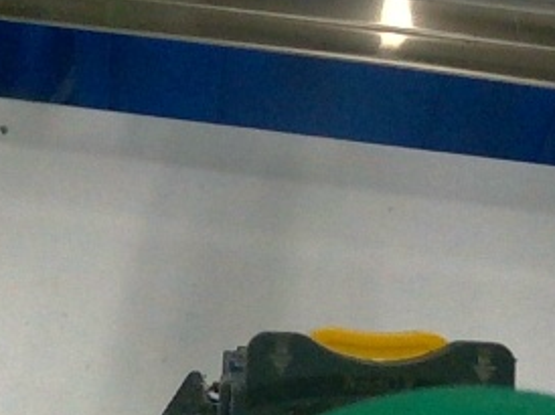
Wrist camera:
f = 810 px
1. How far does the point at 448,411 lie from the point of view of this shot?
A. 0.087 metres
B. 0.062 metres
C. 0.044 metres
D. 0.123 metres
B
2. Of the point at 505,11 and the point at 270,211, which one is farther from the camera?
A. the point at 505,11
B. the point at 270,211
B
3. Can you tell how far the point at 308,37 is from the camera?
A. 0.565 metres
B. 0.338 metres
B
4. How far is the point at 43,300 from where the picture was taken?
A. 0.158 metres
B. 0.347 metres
B
